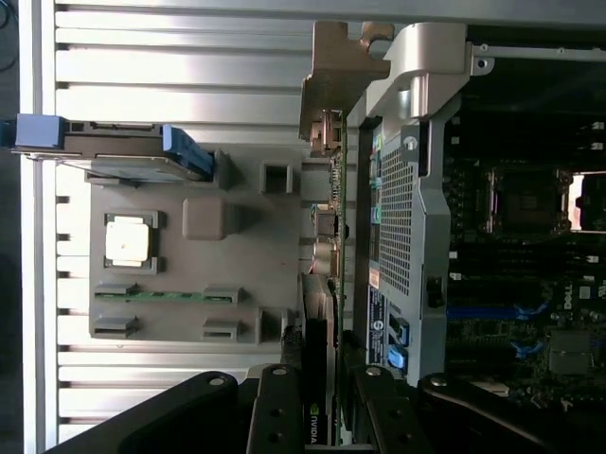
The image puts the case wall at (407, 209) at a depth of 26.6 cm.
From where the picture was taken, the spot at pixel (364, 369) is about 10.9 cm away.
The camera is separated from the spot at pixel (481, 380) by 38.7 cm.
The depth of the spot at pixel (133, 180) is 37.1 cm.
The estimated depth of the spot at pixel (446, 161) from the camera is 37.9 cm.
The direct distance between the case wall at (407, 209) and the spot at pixel (348, 227) works out to 13.3 cm.
Seen from the camera, the spot at pixel (348, 227) lies at a depth of 39.6 cm.
